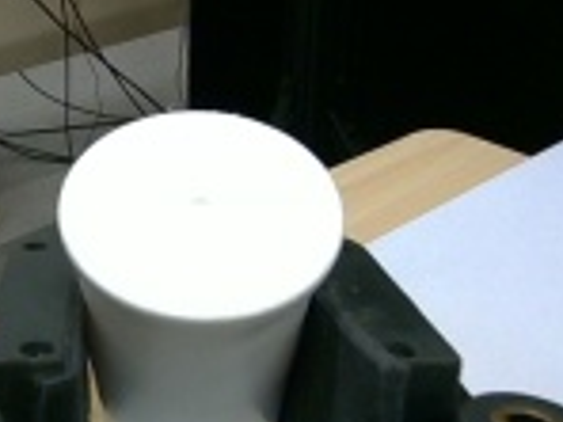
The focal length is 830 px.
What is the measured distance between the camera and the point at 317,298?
0.089 meters

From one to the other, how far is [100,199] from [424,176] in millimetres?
496

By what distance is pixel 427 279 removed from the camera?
1.413ft

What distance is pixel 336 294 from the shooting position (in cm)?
8.8

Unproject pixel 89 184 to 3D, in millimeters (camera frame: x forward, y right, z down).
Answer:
(85, -20, -3)

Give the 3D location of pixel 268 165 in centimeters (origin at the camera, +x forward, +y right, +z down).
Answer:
(8.9, -0.2, -0.5)

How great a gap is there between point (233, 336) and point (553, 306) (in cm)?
35.9

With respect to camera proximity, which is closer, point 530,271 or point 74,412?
point 74,412

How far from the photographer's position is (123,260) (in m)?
0.079

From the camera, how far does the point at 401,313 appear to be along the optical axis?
0.086 meters

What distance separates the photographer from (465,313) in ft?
1.336

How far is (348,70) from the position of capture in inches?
57.74

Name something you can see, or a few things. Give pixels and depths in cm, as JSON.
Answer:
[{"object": "flat round cap", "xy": [199, 214], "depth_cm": 8.4}]

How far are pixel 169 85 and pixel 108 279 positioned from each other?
1902 millimetres

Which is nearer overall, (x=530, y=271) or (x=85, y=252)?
(x=85, y=252)

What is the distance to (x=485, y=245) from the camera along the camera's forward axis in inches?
18.11

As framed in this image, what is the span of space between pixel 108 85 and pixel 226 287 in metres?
1.966

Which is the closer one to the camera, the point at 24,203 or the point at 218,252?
the point at 218,252
